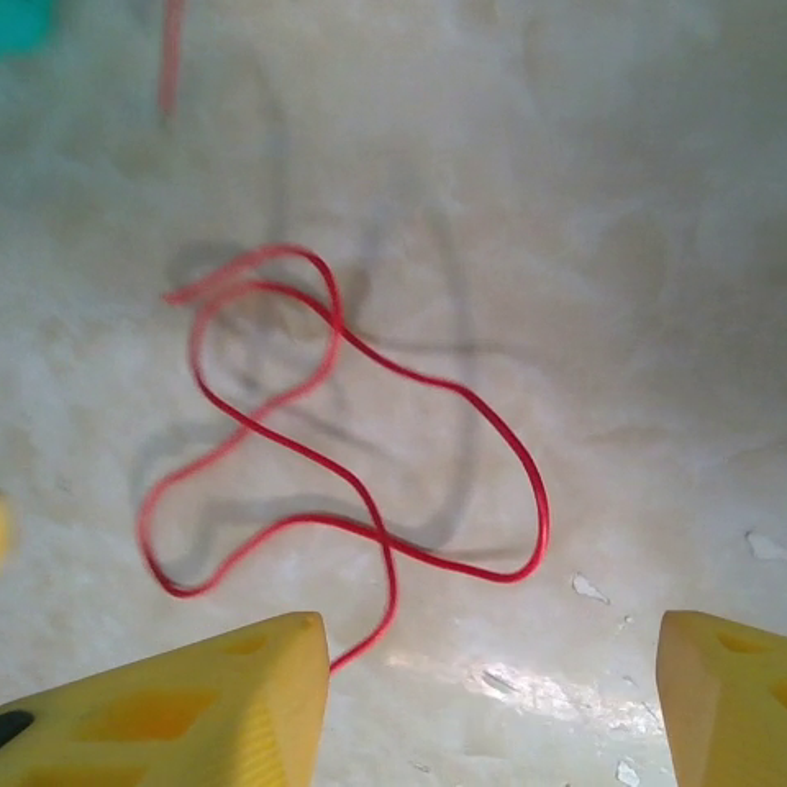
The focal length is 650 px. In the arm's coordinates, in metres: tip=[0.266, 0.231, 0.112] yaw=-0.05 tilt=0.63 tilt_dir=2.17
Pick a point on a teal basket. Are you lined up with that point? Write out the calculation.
Teal basket: pixel (2, 28)
Spot straight below the gripper: (633, 534)
Error right in the image ≈ -0.249 m
Error up in the image ≈ 0.197 m
Image right, in the arm's axes = (cos(yaw), sin(yaw)) = (cos(-0.05), sin(-0.05)) = (0.999, -0.050)
Image up, in the arm's axes = (-sin(yaw), cos(yaw)) = (0.050, 0.999)
Move = error right × image right + error up × image up = -0.249 × (0.999, -0.050) + 0.197 × (0.050, 0.999) = (-0.239, 0.209) m
Target = tip + move = (0.266, 0.231) + (-0.239, 0.209) = (0.027, 0.440) m
Distance to move = √((-0.239)² + 0.209²) = 0.317 m
Lined up (within 0.02 m)? 0.317 ≥ 0.02, so no
